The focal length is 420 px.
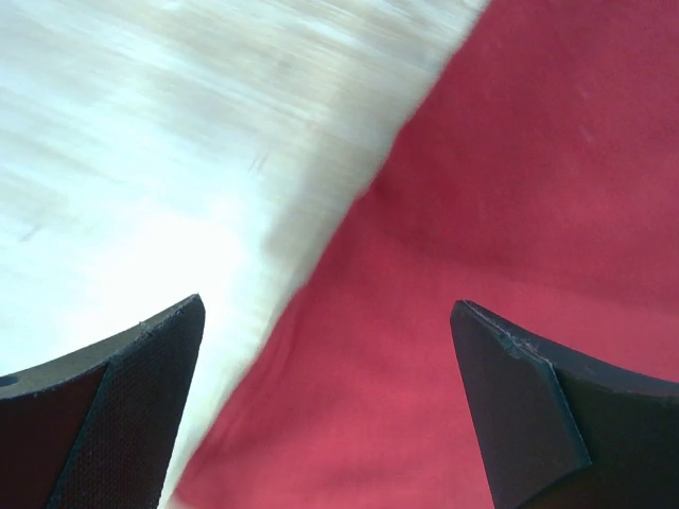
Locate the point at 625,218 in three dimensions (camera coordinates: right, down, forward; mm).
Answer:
(115, -15, 167)

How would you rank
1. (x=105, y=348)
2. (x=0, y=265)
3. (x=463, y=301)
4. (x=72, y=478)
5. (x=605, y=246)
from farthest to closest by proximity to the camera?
(x=0, y=265) > (x=605, y=246) > (x=463, y=301) > (x=105, y=348) > (x=72, y=478)

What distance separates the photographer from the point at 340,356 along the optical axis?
0.631 feet

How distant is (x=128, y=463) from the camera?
0.093m

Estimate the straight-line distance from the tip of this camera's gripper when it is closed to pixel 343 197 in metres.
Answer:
0.049

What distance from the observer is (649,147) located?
158mm

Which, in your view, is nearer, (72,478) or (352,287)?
(72,478)

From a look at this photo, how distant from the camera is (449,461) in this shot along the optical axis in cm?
20.5

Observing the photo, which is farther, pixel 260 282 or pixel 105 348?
pixel 260 282

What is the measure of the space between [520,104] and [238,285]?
0.138 m

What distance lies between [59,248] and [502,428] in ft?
0.641

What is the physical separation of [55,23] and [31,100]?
0.107 feet

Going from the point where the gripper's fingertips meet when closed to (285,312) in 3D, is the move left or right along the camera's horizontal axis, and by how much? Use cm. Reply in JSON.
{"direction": "left", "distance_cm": 2.1}

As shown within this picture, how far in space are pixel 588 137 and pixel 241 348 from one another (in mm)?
172

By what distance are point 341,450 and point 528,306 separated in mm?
114

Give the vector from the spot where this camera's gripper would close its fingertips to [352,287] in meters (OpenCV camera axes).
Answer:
(0.009, -0.005, 0.032)

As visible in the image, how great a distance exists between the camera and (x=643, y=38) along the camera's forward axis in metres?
0.148

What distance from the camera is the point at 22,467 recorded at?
0.203ft

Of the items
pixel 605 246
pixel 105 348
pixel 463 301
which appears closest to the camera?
pixel 105 348

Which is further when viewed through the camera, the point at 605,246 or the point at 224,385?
the point at 224,385

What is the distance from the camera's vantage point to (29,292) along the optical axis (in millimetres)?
197

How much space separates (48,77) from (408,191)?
0.154 meters

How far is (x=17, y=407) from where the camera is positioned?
60 mm

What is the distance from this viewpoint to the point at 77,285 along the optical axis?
0.194 m

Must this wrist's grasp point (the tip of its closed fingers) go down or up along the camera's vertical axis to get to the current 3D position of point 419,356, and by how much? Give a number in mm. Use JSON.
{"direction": "down", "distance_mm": 27}

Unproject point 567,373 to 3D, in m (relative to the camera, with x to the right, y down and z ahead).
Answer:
(0.043, 0.022, 0.079)

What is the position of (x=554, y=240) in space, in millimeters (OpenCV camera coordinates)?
(88, -7, 171)
